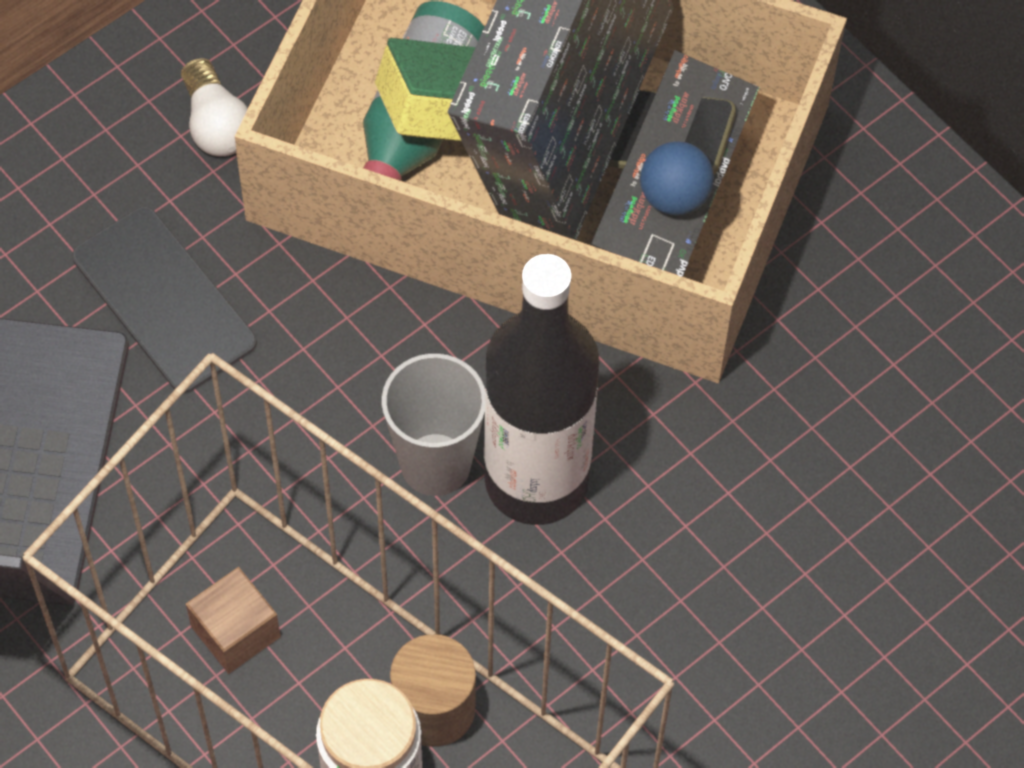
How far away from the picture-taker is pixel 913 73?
9.050 ft

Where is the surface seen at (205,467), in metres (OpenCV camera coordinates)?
(-0.223, 0.061, 2.057)

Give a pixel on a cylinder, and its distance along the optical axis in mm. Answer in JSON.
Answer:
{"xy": [437, 686], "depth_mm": 1912}

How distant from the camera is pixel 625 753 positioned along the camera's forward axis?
1762 millimetres

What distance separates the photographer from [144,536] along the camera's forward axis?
203.2 centimetres

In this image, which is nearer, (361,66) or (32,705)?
(32,705)

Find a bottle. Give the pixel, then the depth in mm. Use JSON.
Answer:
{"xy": [540, 402], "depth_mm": 1870}

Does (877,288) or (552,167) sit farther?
(877,288)

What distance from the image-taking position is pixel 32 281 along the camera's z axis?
2125mm

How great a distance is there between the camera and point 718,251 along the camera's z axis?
214.1 centimetres

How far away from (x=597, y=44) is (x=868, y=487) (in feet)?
1.24

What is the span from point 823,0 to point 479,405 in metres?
0.98

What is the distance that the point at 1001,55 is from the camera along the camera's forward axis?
8.552 feet

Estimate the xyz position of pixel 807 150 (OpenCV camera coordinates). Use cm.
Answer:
(22.5, -17.8, 215.8)

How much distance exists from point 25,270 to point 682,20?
53.3cm

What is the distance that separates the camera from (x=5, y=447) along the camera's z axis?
6.722 ft

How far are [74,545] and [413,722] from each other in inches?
12.17

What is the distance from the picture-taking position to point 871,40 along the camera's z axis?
9.143 feet

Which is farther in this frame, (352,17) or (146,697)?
(352,17)
